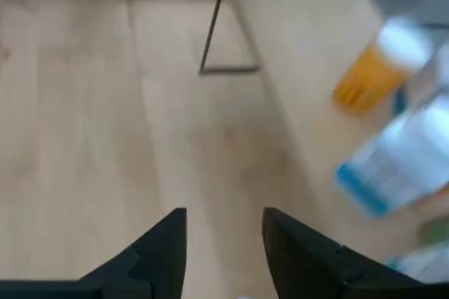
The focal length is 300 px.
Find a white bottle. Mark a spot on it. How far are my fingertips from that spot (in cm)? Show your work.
Where the fingertips would meet: at (224, 218), depth ≈ 10.9 cm
White bottle: at (432, 141), depth ≈ 18.5 cm
Ahead = object depth − fingertip depth = 18.5 − 10.9 = 7.6 cm
Right of the fingertips ≈ 13.7 cm
Down from the fingertips ≈ -3.5 cm
Total distance = √(ahead² + right² + down²) = √(7.6² + 13.7² + (-3.5)²) = 16.1 cm
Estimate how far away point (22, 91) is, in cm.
39.6
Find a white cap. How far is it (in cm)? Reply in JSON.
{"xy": [404, 44], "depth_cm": 23.7}
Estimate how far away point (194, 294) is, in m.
0.321
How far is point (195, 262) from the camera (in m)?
0.338
